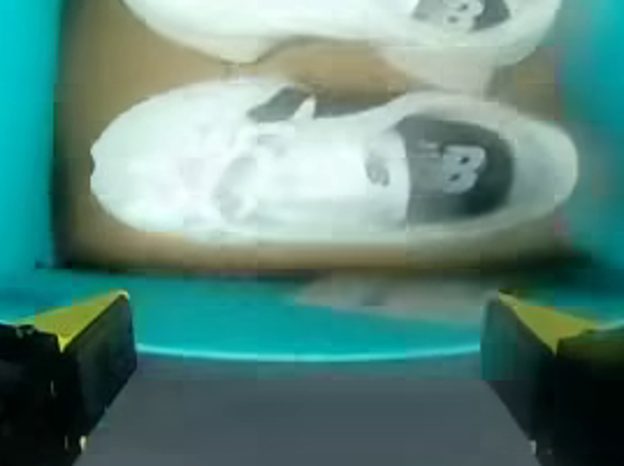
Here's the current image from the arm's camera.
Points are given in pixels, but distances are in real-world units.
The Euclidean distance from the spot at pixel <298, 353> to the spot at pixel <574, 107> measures 26 cm.
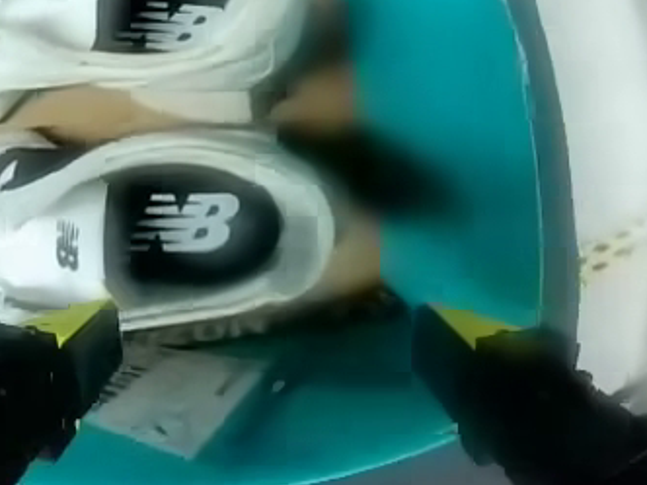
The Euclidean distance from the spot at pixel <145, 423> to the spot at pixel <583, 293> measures 165 cm.
